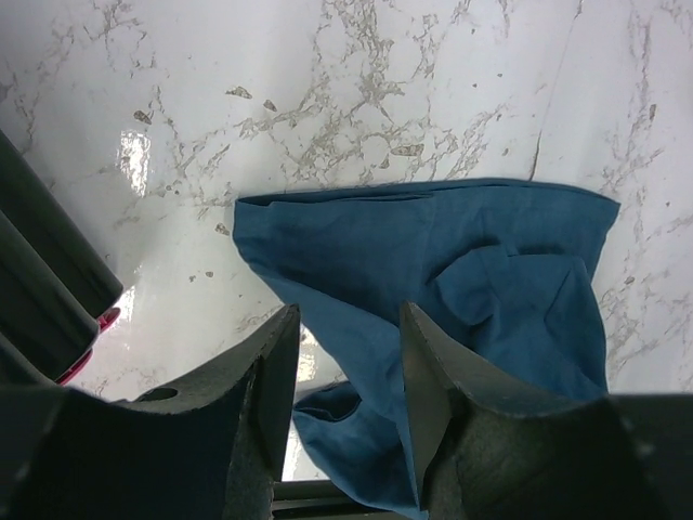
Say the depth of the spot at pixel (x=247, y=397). approximately 0.077 m
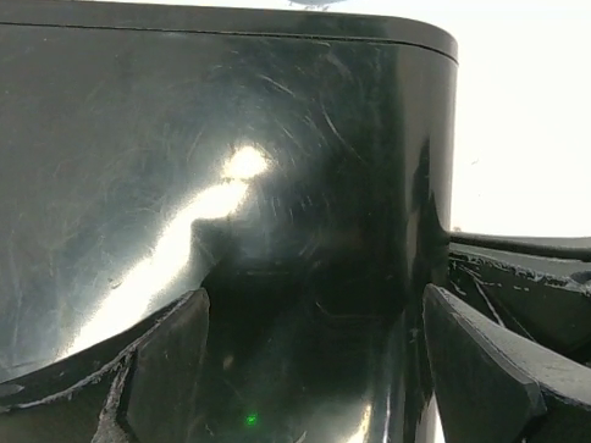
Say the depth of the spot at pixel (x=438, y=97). approximately 0.159 m
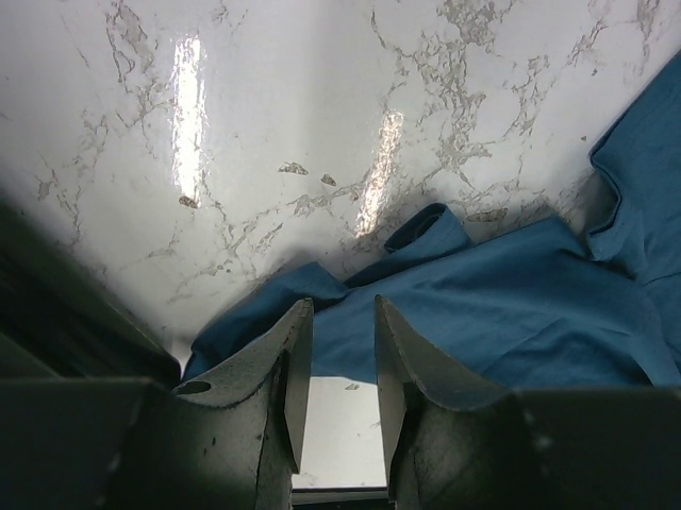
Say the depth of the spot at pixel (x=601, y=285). approximately 0.264 m
